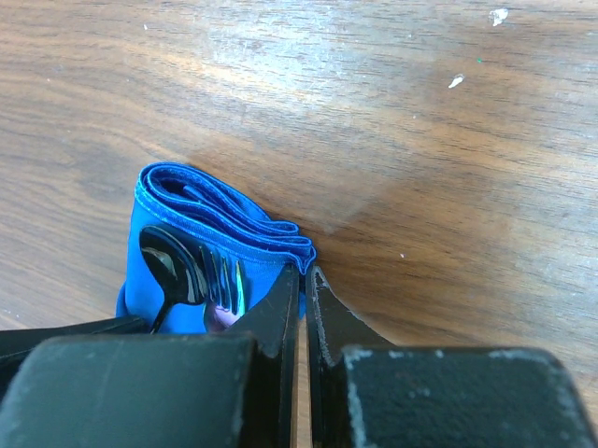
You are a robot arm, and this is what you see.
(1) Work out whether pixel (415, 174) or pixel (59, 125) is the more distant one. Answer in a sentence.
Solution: The farther one is pixel (59, 125).
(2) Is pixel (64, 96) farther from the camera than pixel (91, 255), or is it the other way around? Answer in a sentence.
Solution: Pixel (91, 255), it's more distant.
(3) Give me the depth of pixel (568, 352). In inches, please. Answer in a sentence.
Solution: I'd estimate 4.9 inches.
